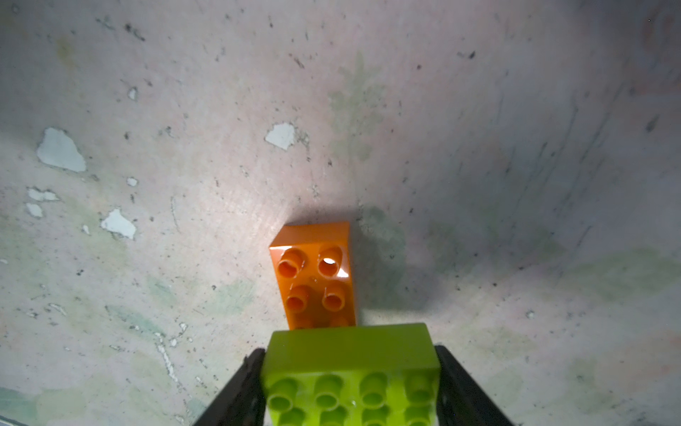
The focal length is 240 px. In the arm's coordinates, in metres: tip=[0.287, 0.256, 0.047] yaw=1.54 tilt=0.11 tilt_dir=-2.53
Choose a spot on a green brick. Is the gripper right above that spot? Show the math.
Green brick: at (344, 376)
Spot straight below the gripper: (345, 355)
Offset right in the image ≈ 0.001 m
Offset up in the image ≈ 0.013 m, after correcting for the viewing angle (in raw pixels, the point is below the landing spot)
Image right, in the arm's axes = (cos(yaw), sin(yaw)) = (cos(1.54), sin(1.54)) = (0.031, 1.000)
Image up, in the arm's axes = (-sin(yaw), cos(yaw)) = (-1.000, 0.031)
Move = offset right × image right + offset up × image up = 0.001 × (0.031, 1.000) + 0.013 × (-1.000, 0.031) = (-0.013, 0.001) m
Goal = tip + move = (0.287, 0.256) + (-0.013, 0.001) = (0.274, 0.257) m
Length of the move = √((-0.013)² + 0.001²) = 0.013 m
Lined up (within 0.02 m)? 0.013 < 0.02, so yes
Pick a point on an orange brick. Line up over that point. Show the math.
Orange brick: at (308, 249)
Spot straight below the gripper: (345, 355)
Offset right in the image ≈ -0.014 m
Offset up in the image ≈ 0.039 m
Image right, in the arm's axes = (cos(yaw), sin(yaw)) = (cos(1.54), sin(1.54)) = (0.031, 1.000)
Image up, in the arm's axes = (-sin(yaw), cos(yaw)) = (-1.000, 0.031)
Move = offset right × image right + offset up × image up = -0.014 × (0.031, 1.000) + 0.039 × (-1.000, 0.031) = (-0.039, -0.013) m
Goal = tip + move = (0.287, 0.256) + (-0.039, -0.013) = (0.248, 0.243) m
Length of the move = √((-0.039)² + (-0.013)²) = 0.041 m
Lined up before the move (within 0.02 m)? 0.041 ≥ 0.02, so no
